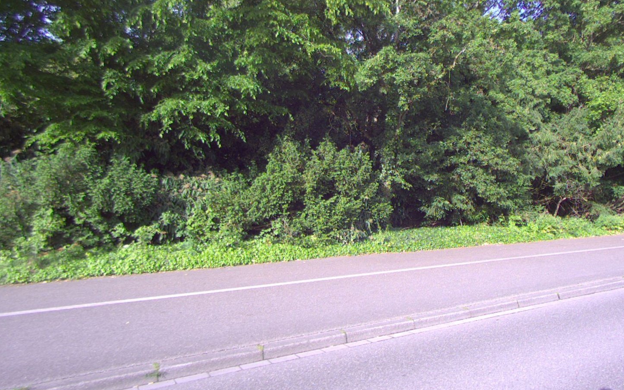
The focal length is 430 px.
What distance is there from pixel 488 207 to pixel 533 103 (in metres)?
4.72

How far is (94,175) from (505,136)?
483 inches

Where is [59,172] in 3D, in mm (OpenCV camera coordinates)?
(-4678, -411, 8186)

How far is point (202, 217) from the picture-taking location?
9584mm

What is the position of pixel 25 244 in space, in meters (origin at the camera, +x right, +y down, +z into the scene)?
(-4.86, 0.82, 7.55)

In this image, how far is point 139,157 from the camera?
32.3ft

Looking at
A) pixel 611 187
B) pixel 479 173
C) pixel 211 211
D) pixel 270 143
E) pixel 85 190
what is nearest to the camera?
pixel 85 190

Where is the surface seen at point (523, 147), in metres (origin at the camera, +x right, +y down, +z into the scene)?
(7.39, -1.59, 14.45)

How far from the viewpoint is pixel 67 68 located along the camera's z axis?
931cm

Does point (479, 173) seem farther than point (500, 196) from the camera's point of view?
Yes

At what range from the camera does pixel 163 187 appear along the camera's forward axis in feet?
31.8

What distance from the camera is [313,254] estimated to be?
376 inches

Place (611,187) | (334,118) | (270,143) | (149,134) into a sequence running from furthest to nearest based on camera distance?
(611,187) > (334,118) > (270,143) > (149,134)

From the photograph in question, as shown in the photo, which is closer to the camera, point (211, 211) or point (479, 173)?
point (211, 211)

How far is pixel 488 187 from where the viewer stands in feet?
43.3

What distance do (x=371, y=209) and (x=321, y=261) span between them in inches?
109

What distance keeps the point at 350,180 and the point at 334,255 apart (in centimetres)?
193

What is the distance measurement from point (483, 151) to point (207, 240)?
8666 millimetres

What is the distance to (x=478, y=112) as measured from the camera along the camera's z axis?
13.9 m

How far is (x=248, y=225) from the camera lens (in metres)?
9.78

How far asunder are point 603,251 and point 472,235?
3284 mm

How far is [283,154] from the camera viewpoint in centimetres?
1028
